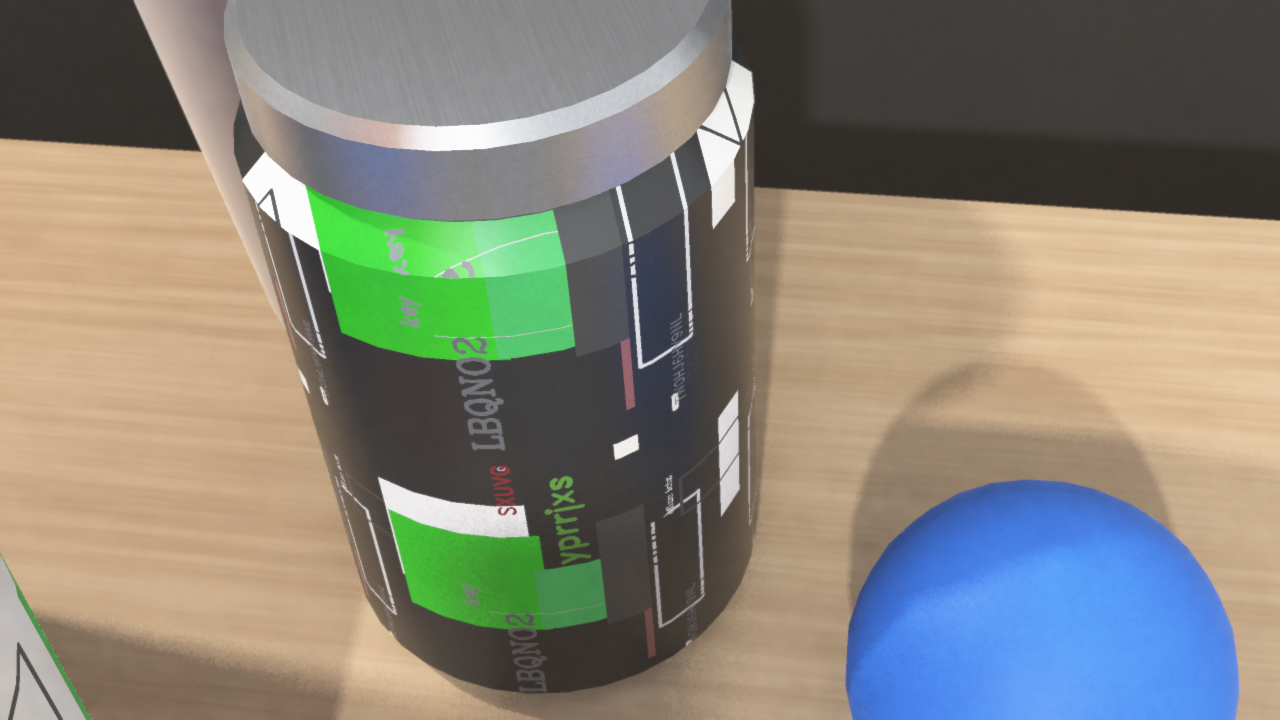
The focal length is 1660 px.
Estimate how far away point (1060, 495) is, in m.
0.238
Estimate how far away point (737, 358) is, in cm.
24.7
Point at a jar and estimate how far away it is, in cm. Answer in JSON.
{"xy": [517, 312], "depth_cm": 21.1}
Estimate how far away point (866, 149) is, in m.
0.561
